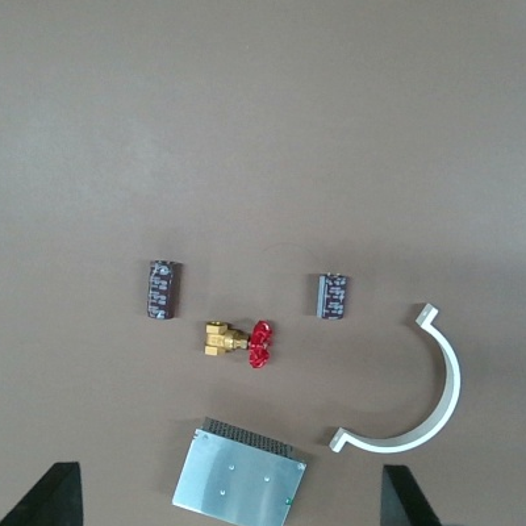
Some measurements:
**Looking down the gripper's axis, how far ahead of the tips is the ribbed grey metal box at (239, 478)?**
About 394 millimetres.

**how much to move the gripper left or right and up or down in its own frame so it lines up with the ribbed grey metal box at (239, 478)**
17 millimetres to the left, 173 millimetres down.

